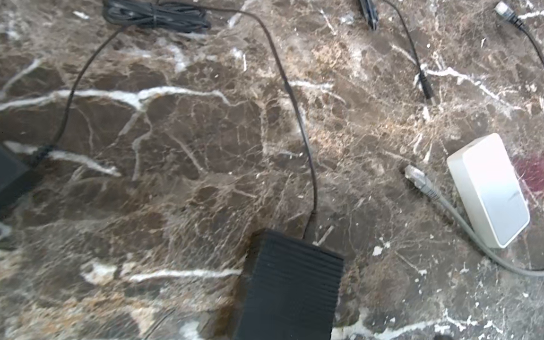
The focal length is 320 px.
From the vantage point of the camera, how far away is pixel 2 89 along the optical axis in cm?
21.2

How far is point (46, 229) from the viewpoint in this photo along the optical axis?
20.6 cm

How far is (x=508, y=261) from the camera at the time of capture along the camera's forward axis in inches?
12.57

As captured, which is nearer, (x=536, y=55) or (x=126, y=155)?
(x=126, y=155)

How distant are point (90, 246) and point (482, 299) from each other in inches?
13.69

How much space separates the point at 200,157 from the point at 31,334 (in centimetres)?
12.6

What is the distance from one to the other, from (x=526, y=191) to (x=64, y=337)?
18.17 inches

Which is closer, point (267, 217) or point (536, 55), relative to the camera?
point (267, 217)

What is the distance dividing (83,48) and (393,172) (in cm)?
25.1

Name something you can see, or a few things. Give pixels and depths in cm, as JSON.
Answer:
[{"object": "switch", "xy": [284, 334], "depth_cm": 20.3}]

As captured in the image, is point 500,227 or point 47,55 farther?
point 500,227

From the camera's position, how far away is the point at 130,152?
0.738 feet

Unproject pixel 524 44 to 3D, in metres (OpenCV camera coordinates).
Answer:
(0.361, -0.169, 0.397)

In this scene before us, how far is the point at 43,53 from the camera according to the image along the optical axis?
22.1 cm

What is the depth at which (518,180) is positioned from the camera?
1.139ft

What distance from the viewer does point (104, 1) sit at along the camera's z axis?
0.773 ft

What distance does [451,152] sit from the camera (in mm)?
317

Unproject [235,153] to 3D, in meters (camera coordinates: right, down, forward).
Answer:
(-0.024, -0.011, 0.245)
